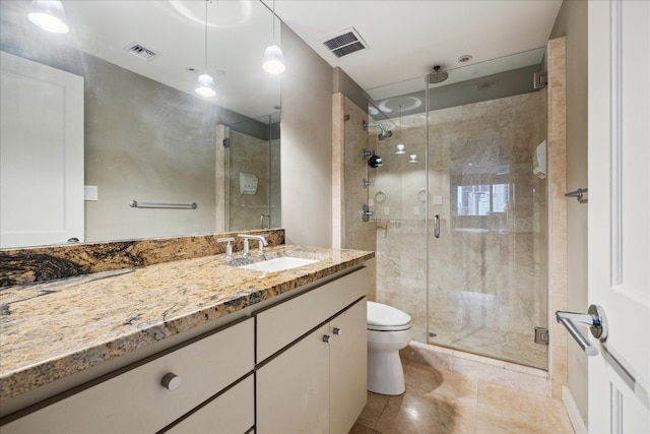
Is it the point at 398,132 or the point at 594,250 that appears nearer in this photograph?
the point at 594,250

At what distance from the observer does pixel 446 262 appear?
2.87 m

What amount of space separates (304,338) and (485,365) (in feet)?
5.42

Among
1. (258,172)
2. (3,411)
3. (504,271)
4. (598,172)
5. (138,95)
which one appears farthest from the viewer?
(504,271)

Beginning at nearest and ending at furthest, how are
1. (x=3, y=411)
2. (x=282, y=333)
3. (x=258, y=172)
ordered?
(x=3, y=411) < (x=282, y=333) < (x=258, y=172)

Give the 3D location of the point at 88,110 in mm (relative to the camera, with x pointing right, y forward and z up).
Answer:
(-908, 1071, 410)

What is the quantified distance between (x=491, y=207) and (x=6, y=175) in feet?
10.2

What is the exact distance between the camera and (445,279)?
287 cm

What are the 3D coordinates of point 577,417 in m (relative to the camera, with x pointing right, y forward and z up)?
(1.34, 1.48, -1.06)

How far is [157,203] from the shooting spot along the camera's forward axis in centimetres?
128

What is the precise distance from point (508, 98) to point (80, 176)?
3.09 metres

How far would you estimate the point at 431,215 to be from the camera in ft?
9.46

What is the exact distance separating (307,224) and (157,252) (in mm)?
1144

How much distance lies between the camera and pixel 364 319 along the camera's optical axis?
60.4 inches

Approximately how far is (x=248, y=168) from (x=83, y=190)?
0.88 m

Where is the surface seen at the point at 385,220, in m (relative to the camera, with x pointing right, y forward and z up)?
(0.68, 3.14, -0.03)

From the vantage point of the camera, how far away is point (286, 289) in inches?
35.3

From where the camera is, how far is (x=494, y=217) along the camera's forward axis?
264 centimetres

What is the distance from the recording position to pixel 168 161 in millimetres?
1333

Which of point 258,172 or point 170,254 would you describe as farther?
point 258,172

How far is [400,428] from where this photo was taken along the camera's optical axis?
1518mm

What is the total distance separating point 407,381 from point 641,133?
1976 millimetres

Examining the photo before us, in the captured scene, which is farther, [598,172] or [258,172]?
[258,172]
